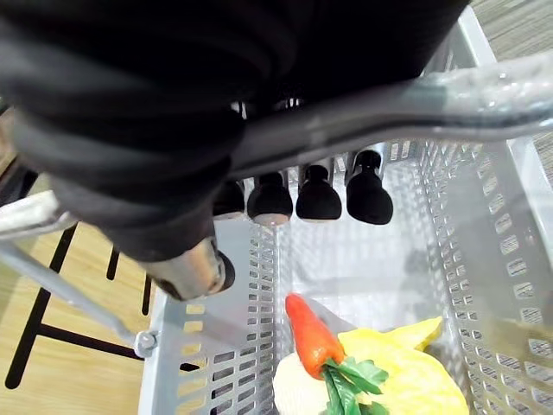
pixel (441, 207) camera distance = 27.6 centimeters.
depth reading for pixel (223, 194) = 11.4 centimeters.
depth to pixel (202, 360) = 21.3 centimeters.
pixel (509, 191) z-depth = 14.3 centimeters.
pixel (340, 95) depth from viewpoint = 6.5 centimeters.
pixel (225, 380) camera depth = 23.5 centimeters.
range to pixel (519, 241) = 14.1 centimeters.
3D distance between pixel (519, 241) and pixel (202, 360) = 22.9 centimeters.
